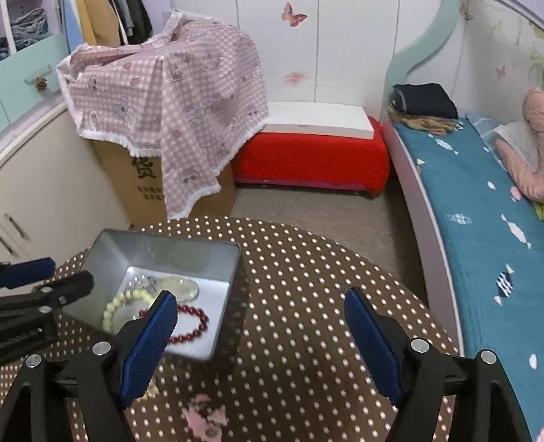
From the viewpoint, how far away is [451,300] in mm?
546

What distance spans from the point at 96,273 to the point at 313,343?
0.705 ft

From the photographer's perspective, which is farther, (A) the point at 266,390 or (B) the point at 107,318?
(B) the point at 107,318

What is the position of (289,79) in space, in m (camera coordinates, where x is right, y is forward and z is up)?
(0.103, 1.284, 0.772)

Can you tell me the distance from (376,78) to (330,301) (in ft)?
4.520

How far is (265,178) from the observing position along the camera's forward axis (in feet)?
4.390

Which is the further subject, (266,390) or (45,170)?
(45,170)

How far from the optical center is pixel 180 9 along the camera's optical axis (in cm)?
98.6

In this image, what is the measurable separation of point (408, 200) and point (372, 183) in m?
0.333

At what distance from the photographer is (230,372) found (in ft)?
0.637

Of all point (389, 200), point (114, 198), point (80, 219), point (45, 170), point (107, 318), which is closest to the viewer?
point (107, 318)

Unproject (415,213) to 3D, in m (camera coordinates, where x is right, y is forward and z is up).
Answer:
(0.538, 0.880, 0.031)

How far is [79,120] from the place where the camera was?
69.3cm

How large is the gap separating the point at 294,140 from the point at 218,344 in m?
1.112

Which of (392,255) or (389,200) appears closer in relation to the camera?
(392,255)

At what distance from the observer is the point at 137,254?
24.6 centimetres

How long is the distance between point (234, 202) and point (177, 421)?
1.258 meters

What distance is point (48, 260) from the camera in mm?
161

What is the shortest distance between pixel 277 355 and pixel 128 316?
154 millimetres

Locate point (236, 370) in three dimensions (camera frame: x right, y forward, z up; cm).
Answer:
(-2.9, 19.6, -12.7)

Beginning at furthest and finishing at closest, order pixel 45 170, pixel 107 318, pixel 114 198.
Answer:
1. pixel 114 198
2. pixel 45 170
3. pixel 107 318

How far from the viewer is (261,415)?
16.8 cm

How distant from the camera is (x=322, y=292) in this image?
24.6 centimetres
